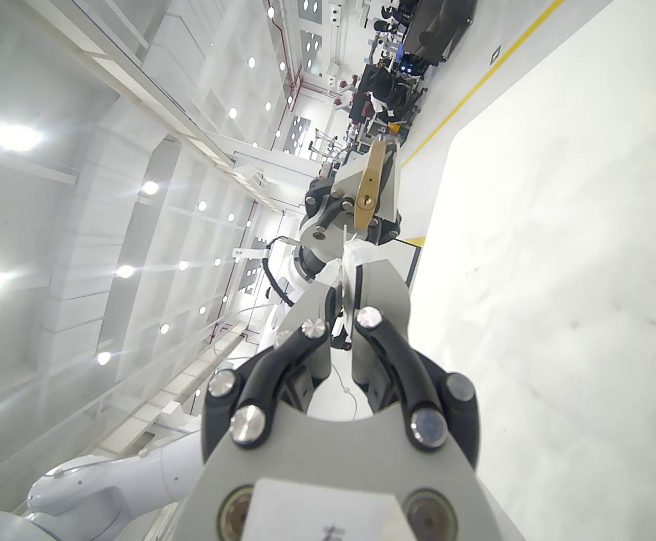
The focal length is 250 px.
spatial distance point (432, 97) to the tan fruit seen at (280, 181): No tan fruit in this image
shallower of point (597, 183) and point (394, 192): Point (394, 192)
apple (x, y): Can't see any apple
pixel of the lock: (369, 185)
